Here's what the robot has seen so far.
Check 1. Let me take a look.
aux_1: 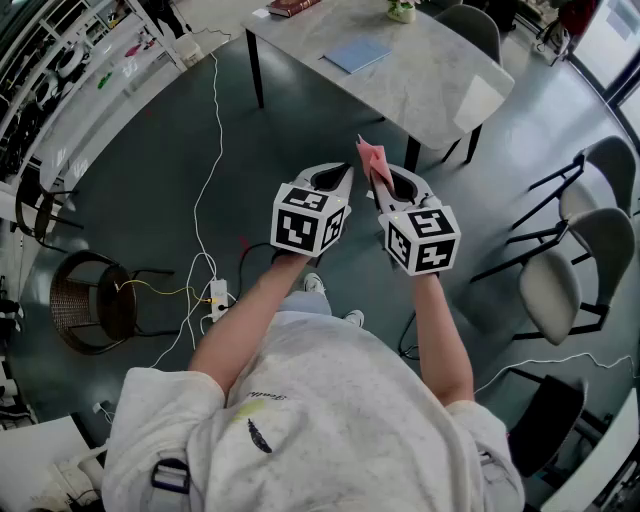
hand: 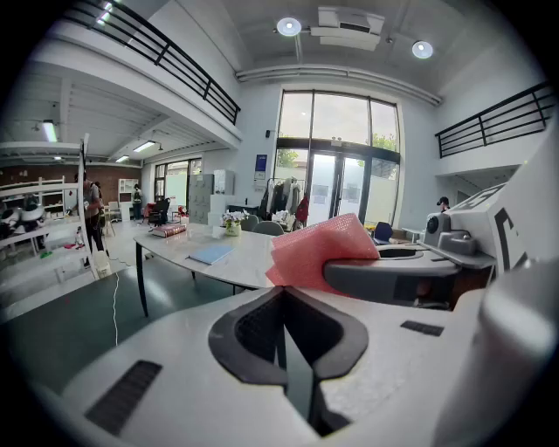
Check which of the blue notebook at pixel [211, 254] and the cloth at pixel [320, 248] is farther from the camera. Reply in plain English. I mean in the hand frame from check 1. The blue notebook lies farther out.
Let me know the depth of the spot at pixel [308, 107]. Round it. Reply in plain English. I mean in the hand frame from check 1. It's 3.2 m away.
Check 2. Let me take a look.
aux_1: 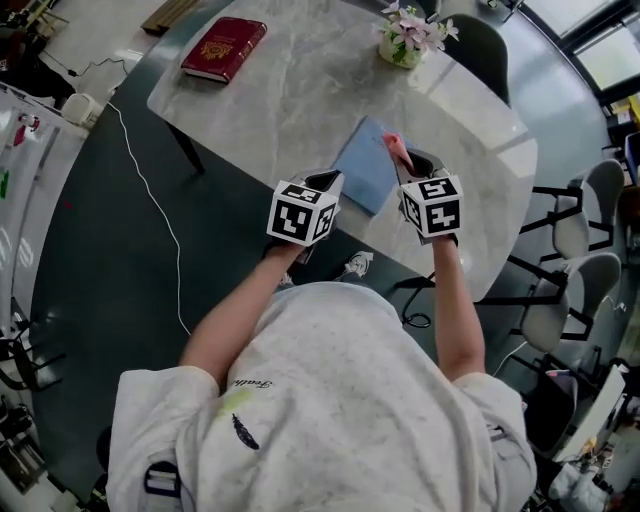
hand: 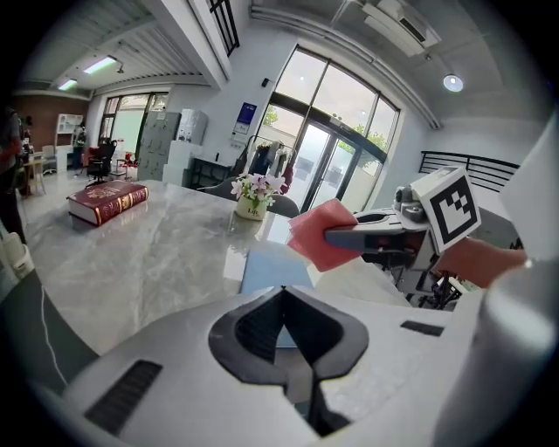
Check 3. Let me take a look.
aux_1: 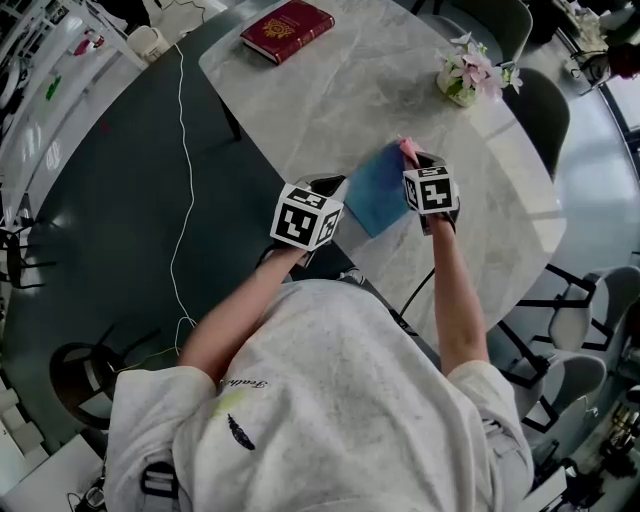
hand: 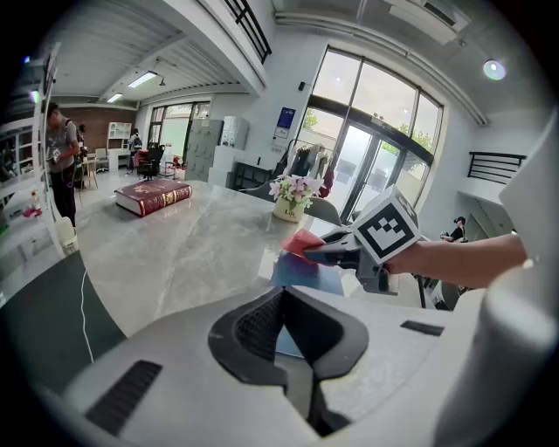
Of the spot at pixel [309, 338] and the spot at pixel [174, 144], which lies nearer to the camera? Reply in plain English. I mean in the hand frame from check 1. The spot at pixel [309, 338] is nearer.
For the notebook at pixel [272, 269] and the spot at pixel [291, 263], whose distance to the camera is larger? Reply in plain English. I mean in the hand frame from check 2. The spot at pixel [291, 263] lies farther out.
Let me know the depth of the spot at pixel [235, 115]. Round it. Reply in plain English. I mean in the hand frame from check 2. Somewhere near 2.3 m.
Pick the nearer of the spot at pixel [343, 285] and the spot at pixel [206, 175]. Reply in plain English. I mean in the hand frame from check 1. The nearer one is the spot at pixel [343, 285].
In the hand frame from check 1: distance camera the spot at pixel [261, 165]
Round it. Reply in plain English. The spot at pixel [261, 165] sits about 3.5 m away.
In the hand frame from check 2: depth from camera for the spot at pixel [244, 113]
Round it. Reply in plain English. The depth is 2.3 m.
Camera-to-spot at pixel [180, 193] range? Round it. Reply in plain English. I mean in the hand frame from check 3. I'd say 0.4 m.
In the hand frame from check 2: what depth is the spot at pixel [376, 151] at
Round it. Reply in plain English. Estimated at 3.1 m.
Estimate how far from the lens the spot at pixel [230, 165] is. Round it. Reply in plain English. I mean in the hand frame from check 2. I'd estimate 2.7 m.
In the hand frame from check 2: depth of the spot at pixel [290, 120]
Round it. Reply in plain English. Somewhere near 2.7 m.
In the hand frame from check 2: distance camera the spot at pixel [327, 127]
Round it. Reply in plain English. About 2.8 m.
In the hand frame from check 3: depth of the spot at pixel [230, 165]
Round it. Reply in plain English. 2.6 m, roughly.
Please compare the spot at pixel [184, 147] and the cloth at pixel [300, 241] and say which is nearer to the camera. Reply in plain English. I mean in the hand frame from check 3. The cloth at pixel [300, 241] is in front.
